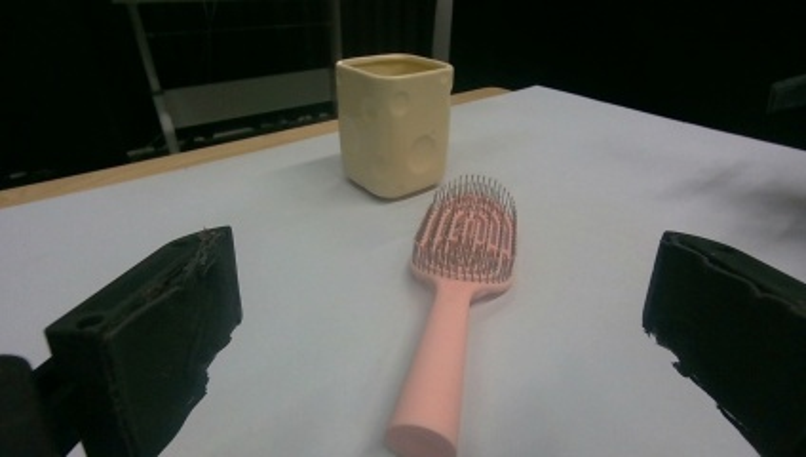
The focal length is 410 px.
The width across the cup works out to 10 cm.
